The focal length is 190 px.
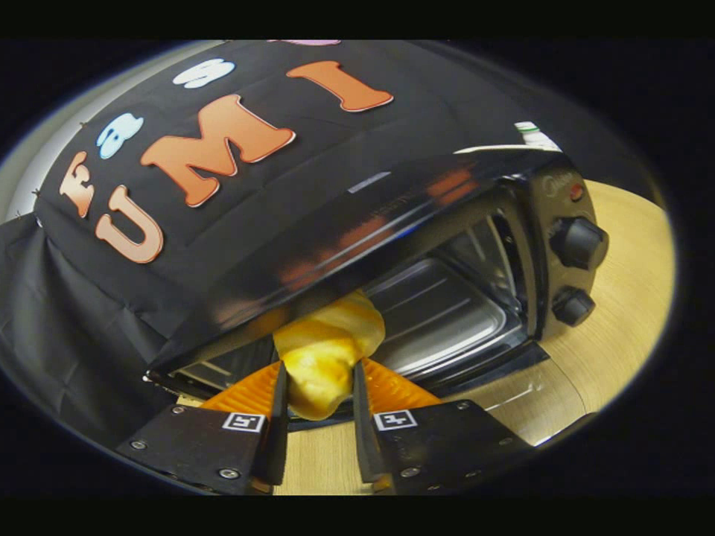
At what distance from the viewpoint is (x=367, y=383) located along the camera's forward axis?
102mm

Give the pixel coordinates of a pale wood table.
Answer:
(620, 313)

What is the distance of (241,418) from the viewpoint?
49 mm

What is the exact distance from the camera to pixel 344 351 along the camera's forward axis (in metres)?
0.117

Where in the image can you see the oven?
[404, 246]

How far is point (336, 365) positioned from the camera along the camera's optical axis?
11.1 centimetres

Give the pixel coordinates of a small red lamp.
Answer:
[576, 192]

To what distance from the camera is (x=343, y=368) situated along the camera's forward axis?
0.369 feet

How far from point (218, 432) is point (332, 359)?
8.3 cm

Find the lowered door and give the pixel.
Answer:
(493, 363)

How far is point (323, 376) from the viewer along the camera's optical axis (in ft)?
0.343

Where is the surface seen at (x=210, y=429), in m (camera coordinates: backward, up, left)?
(-0.034, -0.064, 0.048)

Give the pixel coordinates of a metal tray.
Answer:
[441, 320]

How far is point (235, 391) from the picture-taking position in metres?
0.071

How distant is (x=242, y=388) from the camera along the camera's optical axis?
7.6cm

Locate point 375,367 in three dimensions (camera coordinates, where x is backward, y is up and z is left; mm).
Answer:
(-120, -67, -19)

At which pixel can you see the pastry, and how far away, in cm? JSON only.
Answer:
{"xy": [325, 350], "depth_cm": 11.4}
